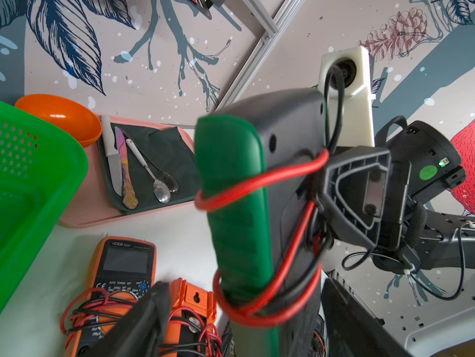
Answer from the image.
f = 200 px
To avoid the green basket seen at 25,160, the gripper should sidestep right.
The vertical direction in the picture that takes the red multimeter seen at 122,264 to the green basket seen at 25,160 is up.
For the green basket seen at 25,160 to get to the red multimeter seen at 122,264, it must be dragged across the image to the right.
